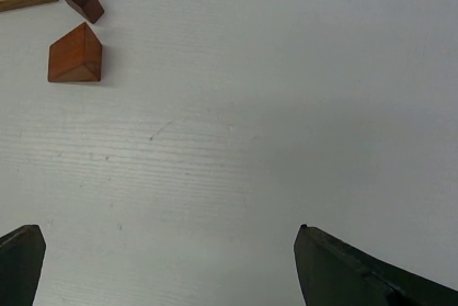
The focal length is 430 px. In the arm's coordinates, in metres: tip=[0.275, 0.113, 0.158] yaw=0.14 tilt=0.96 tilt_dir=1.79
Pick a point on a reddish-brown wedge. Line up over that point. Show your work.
Reddish-brown wedge: pixel (76, 55)
Where the gripper would land: (195, 226)
Offset right in the picture ≈ -0.077 m
Offset up in the picture ≈ 0.117 m
Picture right, in the arm's axes = (cos(yaw), sin(yaw)) = (cos(0.14), sin(0.14)) = (0.990, 0.140)
Picture up, in the arm's axes = (-sin(yaw), cos(yaw)) = (-0.140, 0.990)
Move = offset right × picture right + offset up × picture up = -0.077 × (0.990, 0.140) + 0.117 × (-0.140, 0.990) = (-0.093, 0.105) m
New position = tip + move = (0.275, 0.113) + (-0.093, 0.105) = (0.182, 0.218) m
Length of the move = √((-0.093)² + 0.105²) = 0.140 m
Lined up to begin with (within 0.02 m)? 0.140 ≥ 0.02, so no
